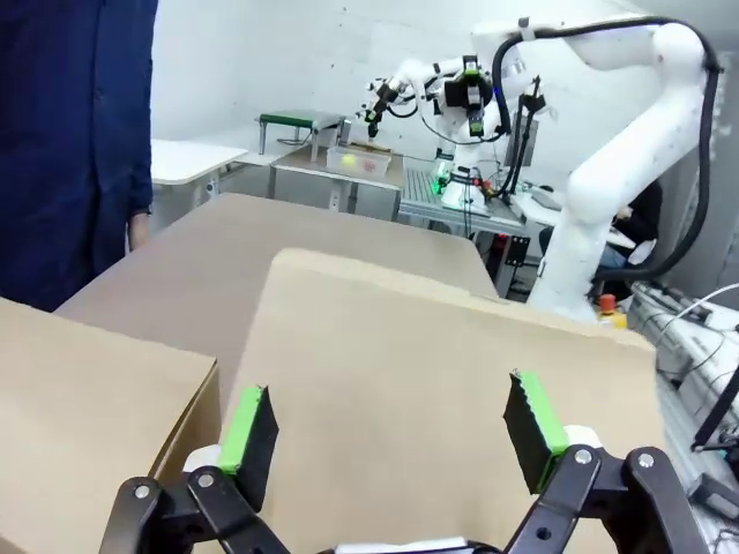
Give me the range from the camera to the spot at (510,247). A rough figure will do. about 79 in
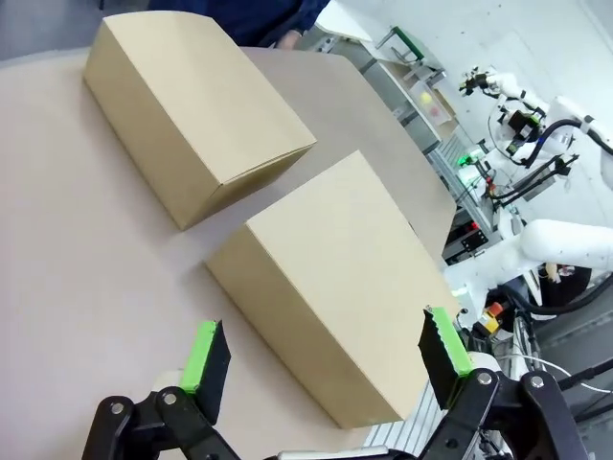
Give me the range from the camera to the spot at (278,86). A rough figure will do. about 24 in
